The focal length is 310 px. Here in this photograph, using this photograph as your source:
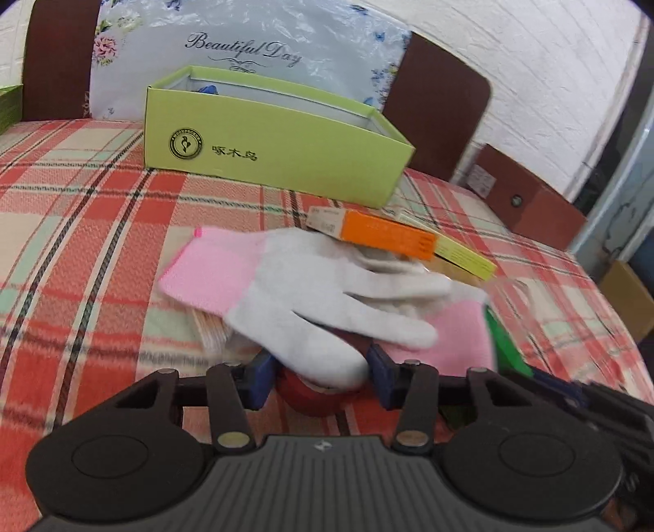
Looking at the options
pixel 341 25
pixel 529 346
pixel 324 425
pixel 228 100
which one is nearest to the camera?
pixel 324 425

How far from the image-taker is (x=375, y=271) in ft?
0.64

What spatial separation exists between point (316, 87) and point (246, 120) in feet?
0.72

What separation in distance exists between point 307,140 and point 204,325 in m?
0.21

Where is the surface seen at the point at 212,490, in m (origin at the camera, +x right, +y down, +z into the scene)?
(-0.021, 0.040, 0.044)

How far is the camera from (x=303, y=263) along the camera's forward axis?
0.19m

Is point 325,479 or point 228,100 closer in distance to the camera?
point 325,479

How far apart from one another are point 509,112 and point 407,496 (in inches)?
28.43

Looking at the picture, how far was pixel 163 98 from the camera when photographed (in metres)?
0.22

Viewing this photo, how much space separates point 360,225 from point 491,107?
0.56 m

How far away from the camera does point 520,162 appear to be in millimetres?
598

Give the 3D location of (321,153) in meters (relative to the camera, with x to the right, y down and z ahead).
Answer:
(0.000, -0.125, 0.290)

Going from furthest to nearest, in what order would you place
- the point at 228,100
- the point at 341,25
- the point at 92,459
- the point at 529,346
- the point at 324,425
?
the point at 341,25
the point at 529,346
the point at 228,100
the point at 324,425
the point at 92,459

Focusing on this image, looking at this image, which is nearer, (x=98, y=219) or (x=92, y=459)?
(x=92, y=459)

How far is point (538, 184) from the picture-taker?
0.42 meters

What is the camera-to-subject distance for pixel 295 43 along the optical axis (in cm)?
34.7

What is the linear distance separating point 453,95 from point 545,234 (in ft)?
1.13

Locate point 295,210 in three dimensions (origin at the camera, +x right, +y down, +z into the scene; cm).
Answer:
(-2.6, -6.6, 29.4)

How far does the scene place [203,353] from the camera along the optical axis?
0.16m

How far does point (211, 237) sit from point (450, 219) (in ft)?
1.17

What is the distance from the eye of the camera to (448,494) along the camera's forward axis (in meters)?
0.04

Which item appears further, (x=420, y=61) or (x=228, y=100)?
(x=420, y=61)

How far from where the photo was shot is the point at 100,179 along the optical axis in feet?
0.76
